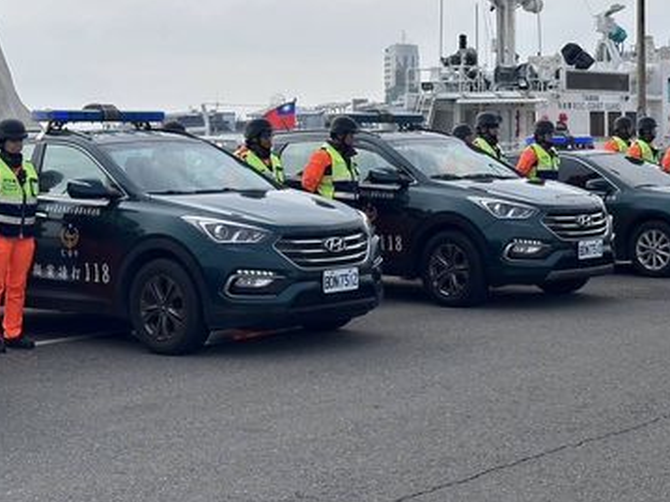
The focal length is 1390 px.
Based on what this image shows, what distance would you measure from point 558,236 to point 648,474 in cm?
619

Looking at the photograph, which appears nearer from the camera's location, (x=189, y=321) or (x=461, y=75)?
(x=189, y=321)

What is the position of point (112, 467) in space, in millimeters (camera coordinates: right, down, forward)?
(-1050, 1025, 6714)

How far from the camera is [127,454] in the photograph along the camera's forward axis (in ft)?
22.9

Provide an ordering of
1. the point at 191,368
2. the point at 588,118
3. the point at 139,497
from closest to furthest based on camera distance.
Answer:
the point at 139,497, the point at 191,368, the point at 588,118

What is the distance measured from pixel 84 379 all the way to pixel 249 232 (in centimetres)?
153

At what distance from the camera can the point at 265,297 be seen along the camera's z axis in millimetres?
9675

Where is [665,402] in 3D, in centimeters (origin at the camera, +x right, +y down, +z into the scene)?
(191, 88, 798)

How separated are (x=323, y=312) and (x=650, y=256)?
20.5 ft

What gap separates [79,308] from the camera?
10.6 meters

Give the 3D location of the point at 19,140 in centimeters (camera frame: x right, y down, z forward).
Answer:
(-232, -81, 1038)

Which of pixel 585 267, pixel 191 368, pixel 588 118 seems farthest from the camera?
pixel 588 118

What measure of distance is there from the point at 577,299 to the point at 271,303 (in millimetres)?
4512

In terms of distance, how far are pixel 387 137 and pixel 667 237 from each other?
11.5ft

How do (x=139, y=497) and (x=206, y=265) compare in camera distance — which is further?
(x=206, y=265)

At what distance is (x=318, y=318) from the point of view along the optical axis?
32.8ft

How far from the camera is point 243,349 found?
1023 cm

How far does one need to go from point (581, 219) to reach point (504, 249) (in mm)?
883

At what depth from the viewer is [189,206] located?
10.1m

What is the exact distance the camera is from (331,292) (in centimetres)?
997

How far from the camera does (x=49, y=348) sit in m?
10.5

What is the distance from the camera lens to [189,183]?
35.2 feet

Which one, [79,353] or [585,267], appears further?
[585,267]
